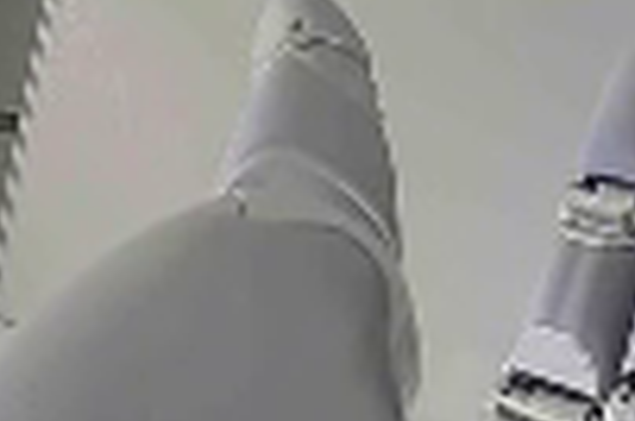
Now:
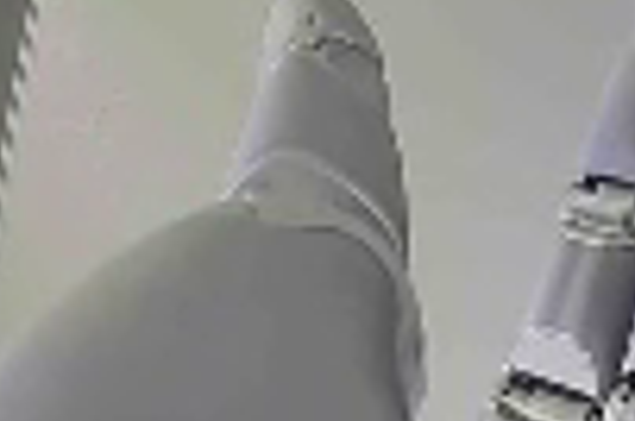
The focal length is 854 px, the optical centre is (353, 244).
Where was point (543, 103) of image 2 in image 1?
[544, 100]
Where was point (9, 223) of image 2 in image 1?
[27, 193]
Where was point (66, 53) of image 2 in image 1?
[86, 26]
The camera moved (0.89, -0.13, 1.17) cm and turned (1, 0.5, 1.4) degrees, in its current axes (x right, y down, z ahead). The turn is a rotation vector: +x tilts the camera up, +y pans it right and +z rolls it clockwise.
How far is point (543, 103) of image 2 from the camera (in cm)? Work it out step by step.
In image 1: (544, 100)
Lens distortion: too large to triangulate
Depth ~ 88.6 cm
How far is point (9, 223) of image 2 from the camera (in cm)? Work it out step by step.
In image 1: (27, 193)
Lens distortion: too large to triangulate
Depth ~ 112.2 cm
